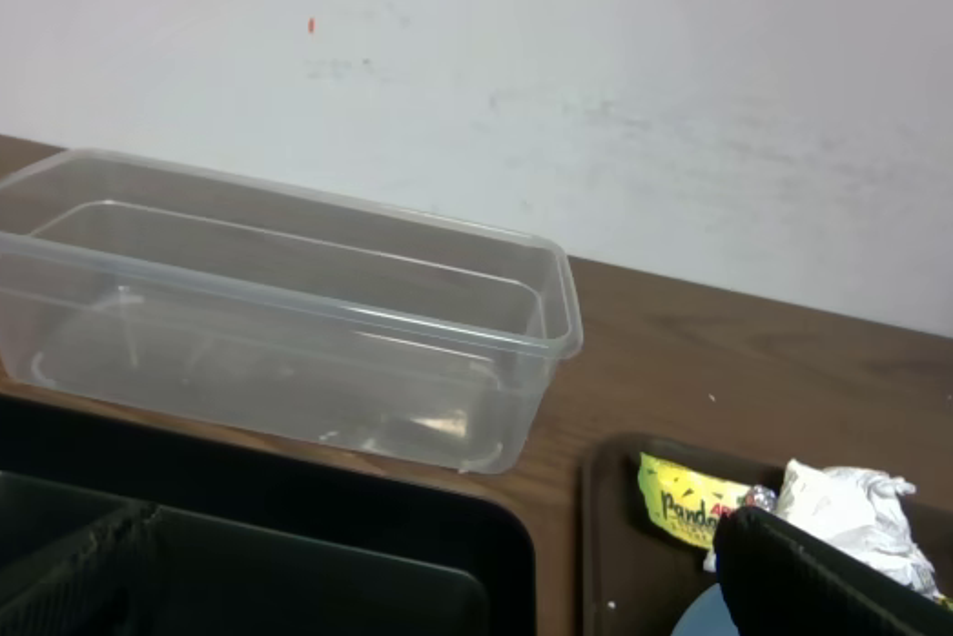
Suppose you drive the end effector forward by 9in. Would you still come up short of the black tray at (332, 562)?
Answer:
No
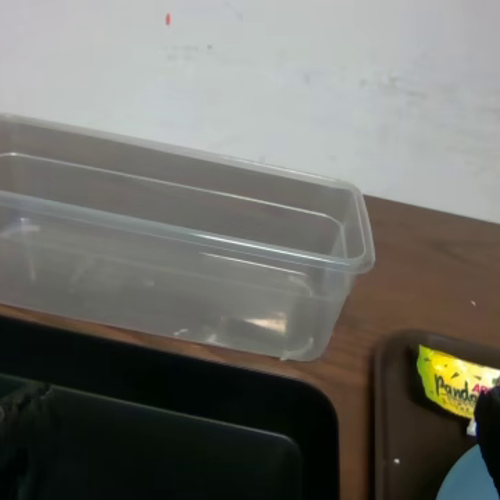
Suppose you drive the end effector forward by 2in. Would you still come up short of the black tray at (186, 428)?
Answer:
Yes
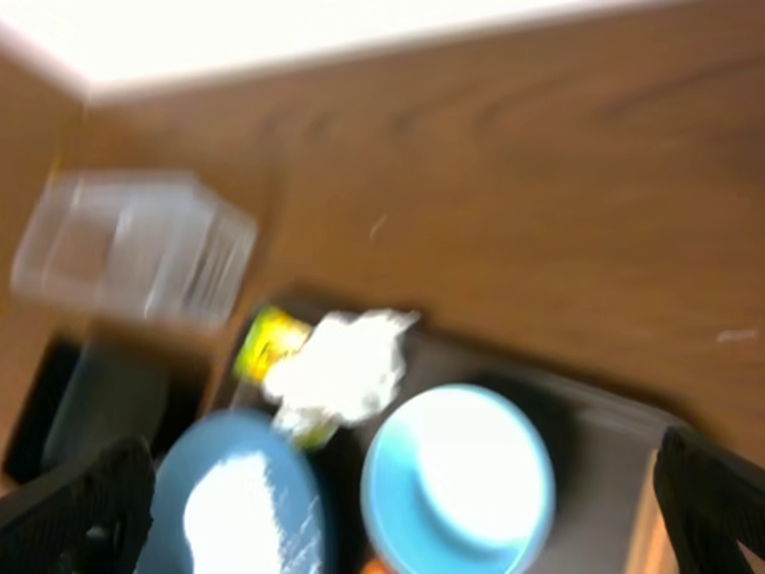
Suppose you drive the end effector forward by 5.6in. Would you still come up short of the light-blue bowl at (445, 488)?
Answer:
Yes
